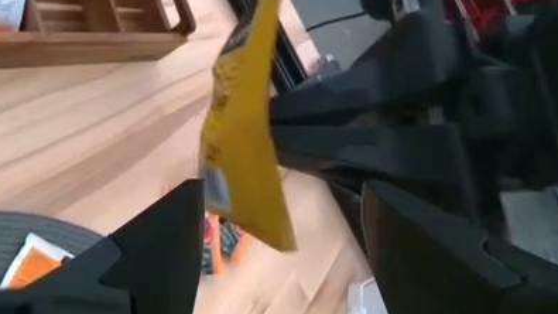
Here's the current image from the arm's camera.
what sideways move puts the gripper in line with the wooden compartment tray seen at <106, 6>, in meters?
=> left: 0.134 meters
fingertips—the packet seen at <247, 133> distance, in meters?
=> 0.019 meters
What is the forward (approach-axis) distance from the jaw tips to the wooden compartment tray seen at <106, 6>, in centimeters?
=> 32.3 centimeters
